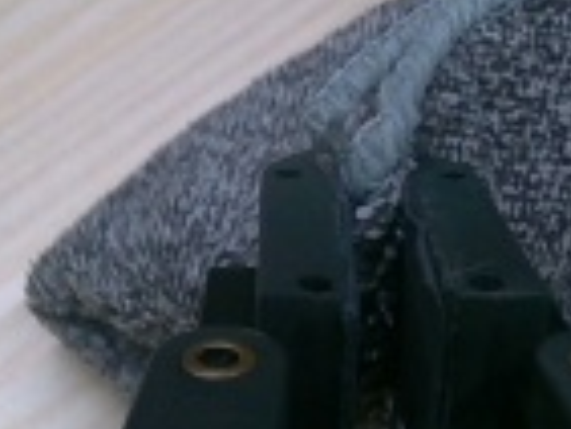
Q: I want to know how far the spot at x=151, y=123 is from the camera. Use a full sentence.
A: The distance from the camera to the spot at x=151, y=123 is 21.1 centimetres.
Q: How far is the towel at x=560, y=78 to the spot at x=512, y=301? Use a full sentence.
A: The Euclidean distance from the towel at x=560, y=78 to the spot at x=512, y=301 measures 4.6 centimetres.
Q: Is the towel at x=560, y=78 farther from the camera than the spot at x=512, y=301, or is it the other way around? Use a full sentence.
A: From the camera's viewpoint, the farther of the towel at x=560, y=78 and the spot at x=512, y=301 is the towel at x=560, y=78.
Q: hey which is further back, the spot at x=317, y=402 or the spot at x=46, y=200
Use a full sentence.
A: Of the two, the spot at x=317, y=402 and the spot at x=46, y=200, the farther is the spot at x=46, y=200.
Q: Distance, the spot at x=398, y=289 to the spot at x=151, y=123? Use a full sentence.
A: The distance of the spot at x=398, y=289 from the spot at x=151, y=123 is about 12.8 centimetres.
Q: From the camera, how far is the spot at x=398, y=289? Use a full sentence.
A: From where the picture was taken, the spot at x=398, y=289 is about 9.5 centimetres away.
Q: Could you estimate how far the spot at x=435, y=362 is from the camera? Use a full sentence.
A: The distance from the camera to the spot at x=435, y=362 is 7.9 centimetres.
